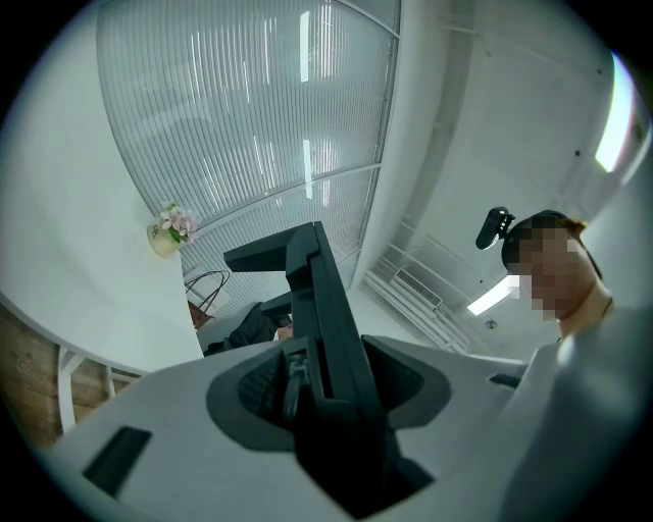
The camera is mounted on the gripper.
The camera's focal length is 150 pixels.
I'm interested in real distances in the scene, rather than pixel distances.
<question>Give me the direct distance from point <261, 321> to point <432, 158>.</question>
<answer>about 2.61 metres</answer>
<question>depth check: point <432, 158> beyond point <420, 299>? Return a boolean.</question>
<answer>false</answer>
<question>Which is farther out, point <402, 293> or point <261, 321>?</question>
<answer>point <402, 293></answer>
<question>Where along the depth axis is point <313, 215>, counting from the camera?</question>
<answer>about 1.08 metres</answer>
